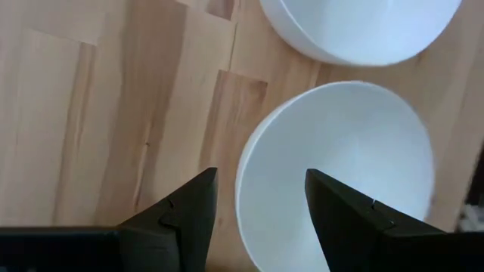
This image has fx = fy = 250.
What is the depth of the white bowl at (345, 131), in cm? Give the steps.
Actual size ≈ 15.2 cm
Edge pixels: (238, 224), (421, 124)
Size in the image = sqrt((421 - 238)^2 + (224 - 124)^2) = 209 px
Distance from the camera = focal length * actual size / size in the image = 250 * 15.2 / 209 = 18.2 cm
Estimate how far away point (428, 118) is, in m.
0.265
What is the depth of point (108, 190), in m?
0.189
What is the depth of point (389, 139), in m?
0.190
